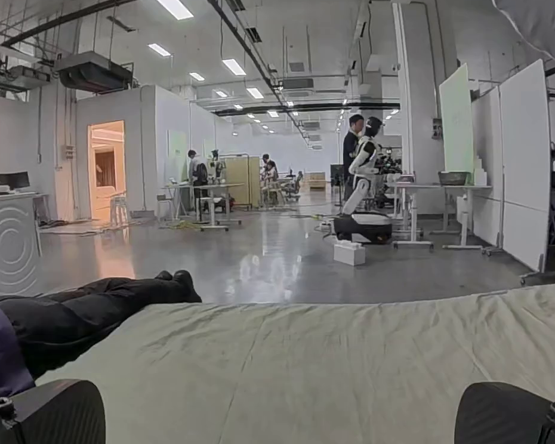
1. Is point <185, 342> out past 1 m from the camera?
No
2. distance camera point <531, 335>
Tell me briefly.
Measured from the camera, point <531, 335> is 0.64 m away.
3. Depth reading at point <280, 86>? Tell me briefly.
The photo places point <280, 86> at a depth of 7.48 m.
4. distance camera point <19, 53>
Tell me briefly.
Point <19, 53> lies at roughly 4.84 m from the camera.
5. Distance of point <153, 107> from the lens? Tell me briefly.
The distance from the camera to point <153, 107> is 6.68 m.
